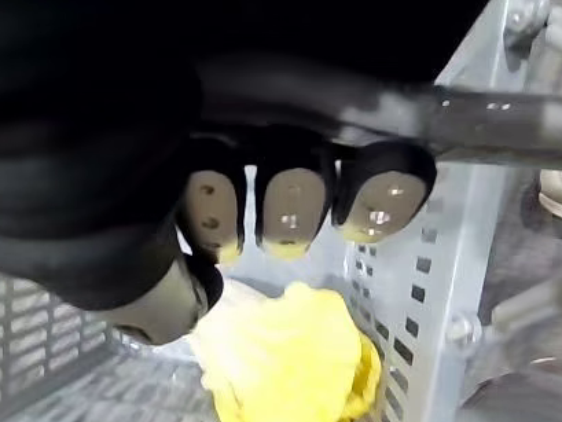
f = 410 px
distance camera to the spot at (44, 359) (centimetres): 28
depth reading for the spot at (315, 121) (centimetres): 8
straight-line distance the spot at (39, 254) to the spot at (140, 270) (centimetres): 2
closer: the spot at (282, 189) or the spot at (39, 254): spot at (39, 254)
